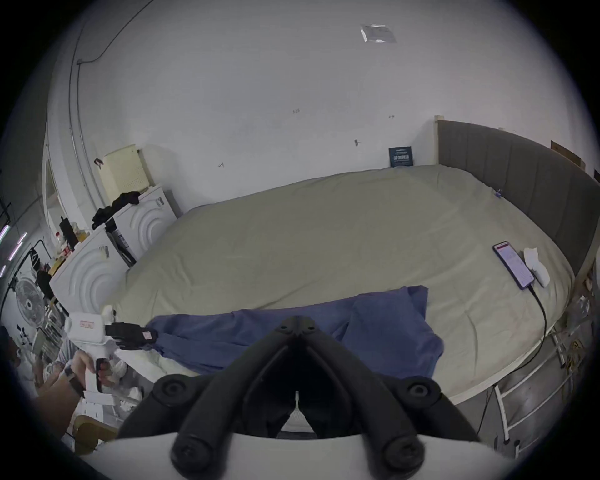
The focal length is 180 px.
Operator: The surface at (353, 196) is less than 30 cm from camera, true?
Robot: No.
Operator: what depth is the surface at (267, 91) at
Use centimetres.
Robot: 86.4 cm.
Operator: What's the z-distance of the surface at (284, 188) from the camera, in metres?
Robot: 1.084 m.
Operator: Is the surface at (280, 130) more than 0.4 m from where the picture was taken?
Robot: Yes.
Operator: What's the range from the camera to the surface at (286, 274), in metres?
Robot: 0.451 m.
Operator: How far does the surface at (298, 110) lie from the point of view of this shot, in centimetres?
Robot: 92.9 cm.
